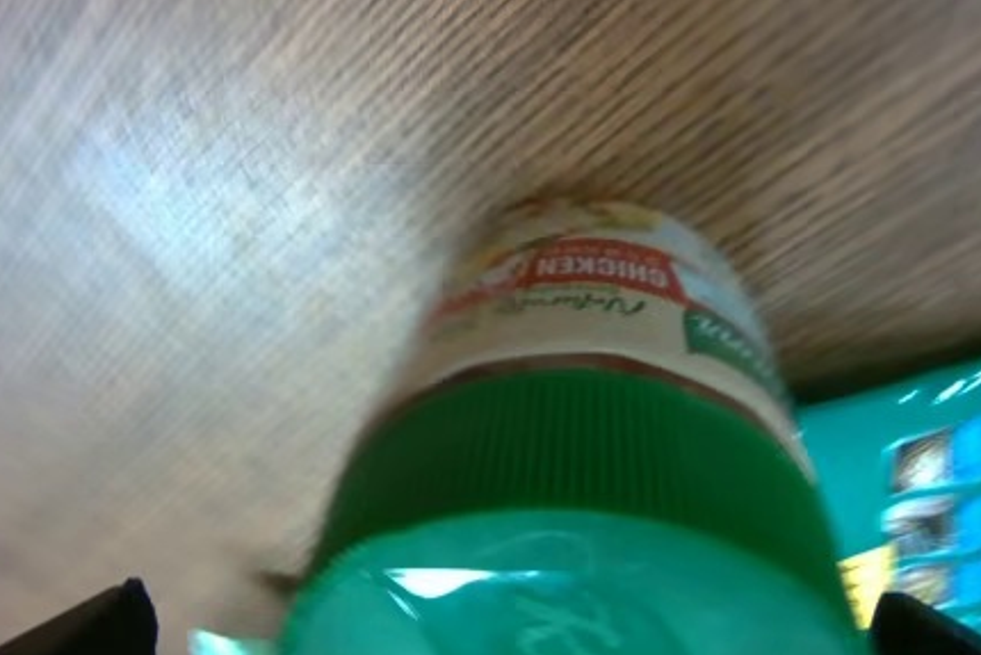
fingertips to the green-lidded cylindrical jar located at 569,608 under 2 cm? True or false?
false
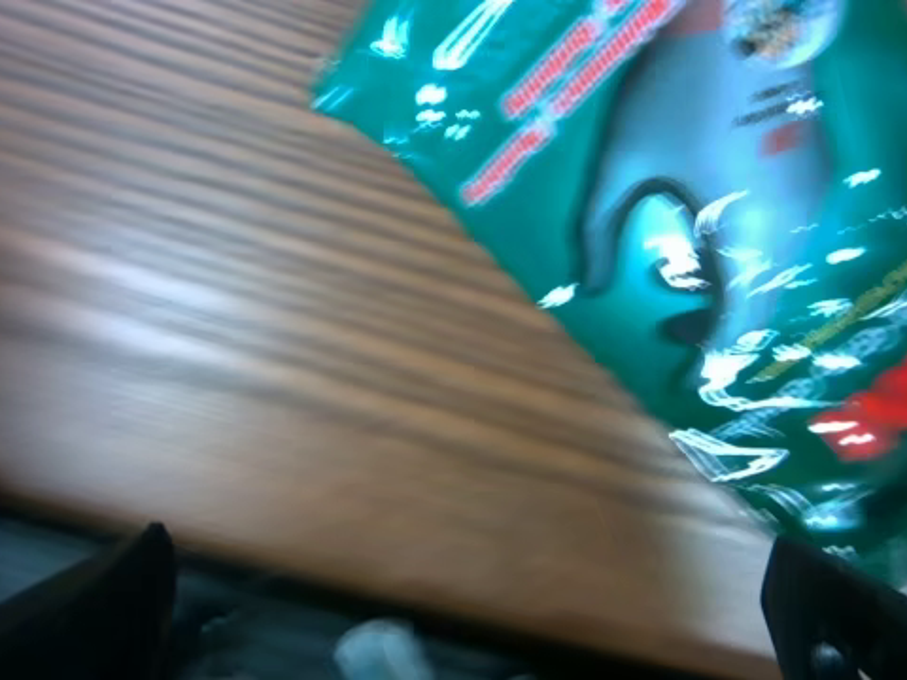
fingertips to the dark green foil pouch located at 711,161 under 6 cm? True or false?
false
